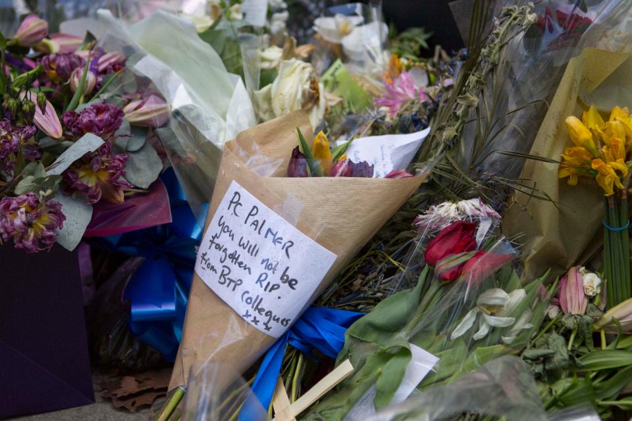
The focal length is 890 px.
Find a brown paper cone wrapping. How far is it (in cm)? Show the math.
Pixel: (298, 206)
Edges: (172, 388), (322, 178)
Size in the image = sqrt((322 - 172)^2 + (388 - 178)^2) = 258 px
Real size ≈ 34.3 cm
Distance = focal length * real size / size in the image = 890 * 34.3 / 258 = 118.3 cm
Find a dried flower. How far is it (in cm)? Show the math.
Pixel: (454, 214)
Edges: (413, 222), (492, 208)
Size in the image = sqrt((492 - 413)^2 + (222 - 208)^2) = 80 px
Real size ≈ 10.6 cm
Distance = focal length * real size / size in the image = 890 * 10.6 / 80 = 117.9 cm
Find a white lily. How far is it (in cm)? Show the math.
Pixel: (495, 308)
Edges: (450, 335), (526, 296)
Size in the image = sqrt((526 - 450)^2 + (335 - 296)^2) = 85 px
Real size ≈ 10.7 cm
Distance = focal length * real size / size in the image = 890 * 10.7 / 85 = 112.0 cm
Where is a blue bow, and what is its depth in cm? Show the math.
Pixel: (161, 273)
Edges: (153, 348), (172, 170)
Size in the image = sqrt((172 - 153)^2 + (348 - 170)^2) = 179 px
Real size ≈ 28.9 cm
Distance = focal length * real size / size in the image = 890 * 28.9 / 179 = 143.7 cm
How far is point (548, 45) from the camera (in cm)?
126.8
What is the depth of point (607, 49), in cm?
125.4
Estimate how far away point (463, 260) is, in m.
1.11
